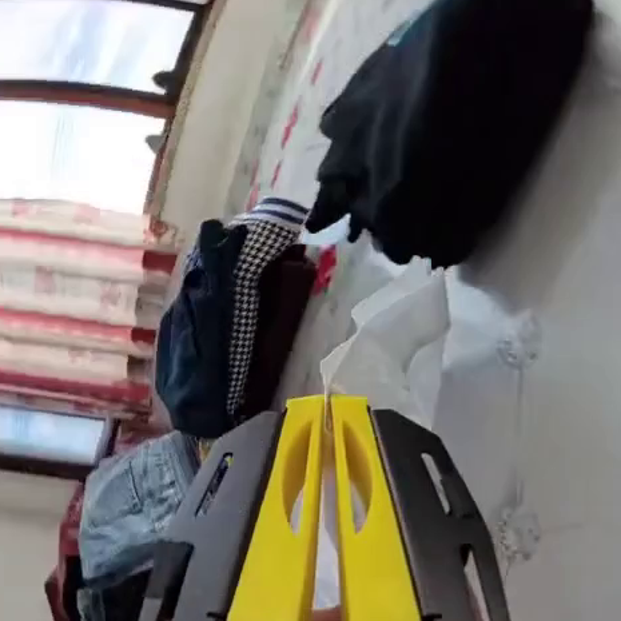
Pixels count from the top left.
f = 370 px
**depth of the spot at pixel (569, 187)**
About 8.4 in.

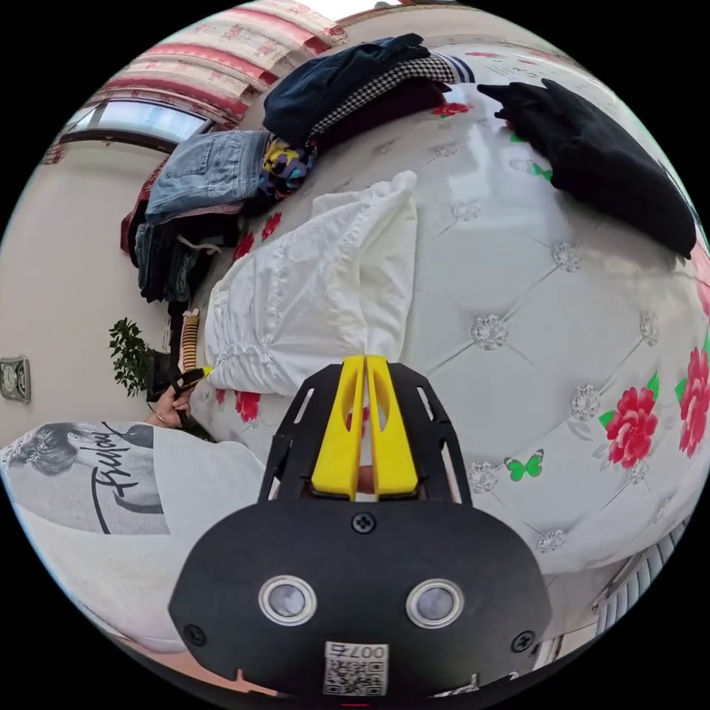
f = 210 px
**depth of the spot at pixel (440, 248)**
About 7.9 in.

